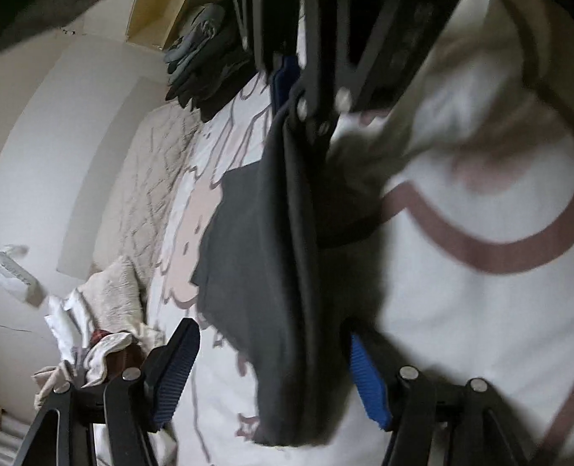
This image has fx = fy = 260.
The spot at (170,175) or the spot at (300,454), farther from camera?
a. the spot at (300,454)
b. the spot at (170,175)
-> b
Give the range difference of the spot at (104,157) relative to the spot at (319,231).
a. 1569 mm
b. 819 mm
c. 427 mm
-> b
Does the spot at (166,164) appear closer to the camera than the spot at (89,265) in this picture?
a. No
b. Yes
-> b
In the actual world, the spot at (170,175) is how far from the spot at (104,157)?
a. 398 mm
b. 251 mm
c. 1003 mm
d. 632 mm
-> d
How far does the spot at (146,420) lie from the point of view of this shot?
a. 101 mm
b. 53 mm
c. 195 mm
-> b
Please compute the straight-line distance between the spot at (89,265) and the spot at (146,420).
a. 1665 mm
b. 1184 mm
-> b
